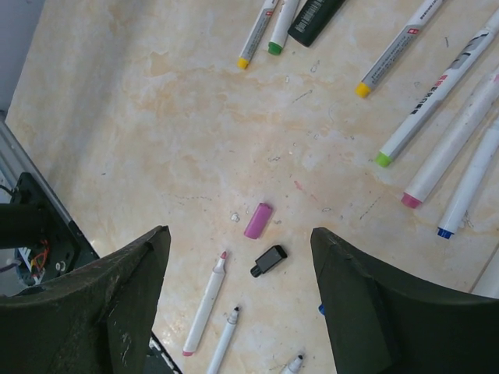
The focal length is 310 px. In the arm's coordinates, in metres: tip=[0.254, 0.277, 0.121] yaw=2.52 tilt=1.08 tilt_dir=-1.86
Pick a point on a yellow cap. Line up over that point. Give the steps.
Yellow cap: pixel (362, 89)
Going straight down, the gripper lands at: (314, 229)
Error right in the picture ~ 0.043 m
Error up in the picture ~ 0.100 m
Picture right, in the arm's axes = (cos(yaw), sin(yaw)) = (cos(2.52), sin(2.52)) = (-0.813, 0.582)
Picture up, in the arm's axes = (-sin(yaw), cos(yaw)) = (-0.582, -0.813)
Move = error right * picture right + error up * picture up = 0.043 * (-0.813, 0.582) + 0.100 * (-0.582, -0.813) = (-0.093, -0.056) m
Goal = tip + move = (0.254, 0.277) + (-0.093, -0.056) = (0.161, 0.221) m
Length of the move = sqrt((-0.093)**2 + (-0.056)**2) = 0.109 m
Lined up already (within 0.02 m)? 0.109 >= 0.02, so no
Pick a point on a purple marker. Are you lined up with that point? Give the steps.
Purple marker: pixel (262, 214)
Going straight down, the gripper lands at: (314, 229)
Error right in the picture ~ -0.043 m
Error up in the picture ~ 0.011 m
Picture right, in the arm's axes = (cos(yaw), sin(yaw)) = (cos(2.52), sin(2.52)) = (-0.813, 0.582)
Picture up, in the arm's axes = (-sin(yaw), cos(yaw)) = (-0.582, -0.813)
Move = error right * picture right + error up * picture up = -0.043 * (-0.813, 0.582) + 0.011 * (-0.582, -0.813) = (0.029, -0.034) m
Goal = tip + move = (0.254, 0.277) + (0.029, -0.034) = (0.283, 0.243) m
Length of the move = sqrt(0.029**2 + (-0.034)**2) = 0.045 m
Lined up (within 0.02 m)? 0.045 >= 0.02, so no
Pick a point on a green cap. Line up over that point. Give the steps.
Green cap: pixel (274, 48)
Going straight down, the gripper lands at: (314, 229)
Error right in the picture ~ -0.027 m
Error up in the picture ~ 0.153 m
Picture right, in the arm's axes = (cos(yaw), sin(yaw)) = (cos(2.52), sin(2.52)) = (-0.813, 0.582)
Picture up, in the arm's axes = (-sin(yaw), cos(yaw)) = (-0.582, -0.813)
Move = error right * picture right + error up * picture up = -0.027 * (-0.813, 0.582) + 0.153 * (-0.582, -0.813) = (-0.067, -0.140) m
Goal = tip + move = (0.254, 0.277) + (-0.067, -0.140) = (0.187, 0.137) m
Length of the move = sqrt((-0.067)**2 + (-0.140)**2) = 0.155 m
Lined up already (within 0.02 m)? 0.155 >= 0.02, so no
